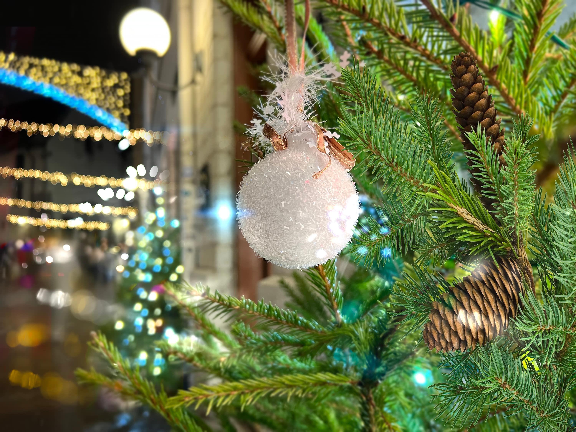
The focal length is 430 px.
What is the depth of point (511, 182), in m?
0.241
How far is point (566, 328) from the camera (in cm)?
24.5
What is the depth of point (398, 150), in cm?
25.1
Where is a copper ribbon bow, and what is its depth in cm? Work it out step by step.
Position in the image: (319, 146)
Endpoints: (262, 131), (355, 159)
Apparent size = √((355 − 262)² + (159 − 131)²) = 97 px
Actual size ≈ 6.6 cm
Distance = focal length × actual size ÷ apparent size = 430 × 6.6 ÷ 97 = 29.3 cm
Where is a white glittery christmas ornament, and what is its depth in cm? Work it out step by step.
Position in the image: (297, 205)
Endpoints: (295, 267), (300, 128)
Apparent size = √((300 − 295)² + (267 − 128)²) = 139 px
Actual size ≈ 9.1 cm
Distance = focal length × actual size ÷ apparent size = 430 × 9.1 ÷ 139 = 28.2 cm
